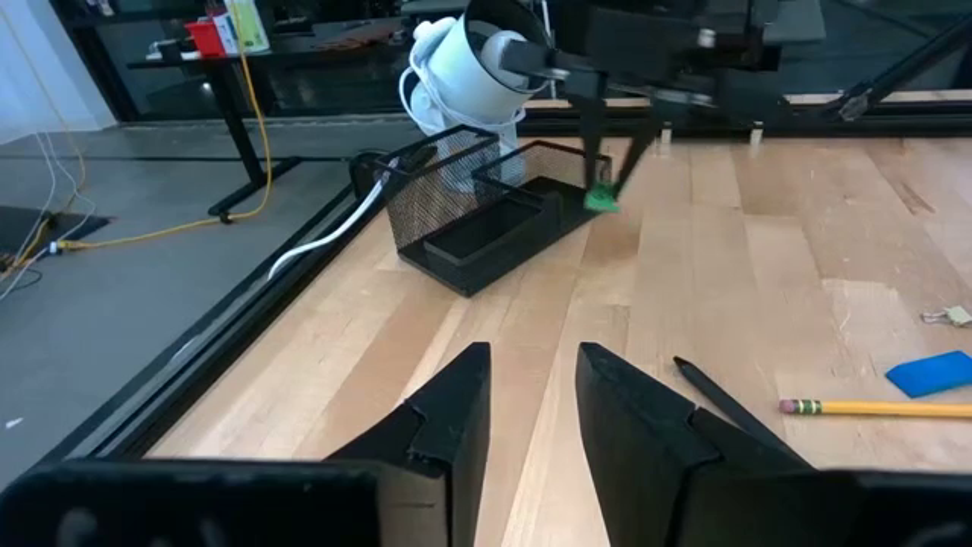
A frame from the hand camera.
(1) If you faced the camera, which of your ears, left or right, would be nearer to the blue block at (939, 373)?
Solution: Left
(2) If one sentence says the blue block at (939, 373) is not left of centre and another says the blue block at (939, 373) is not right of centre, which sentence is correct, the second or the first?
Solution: The first
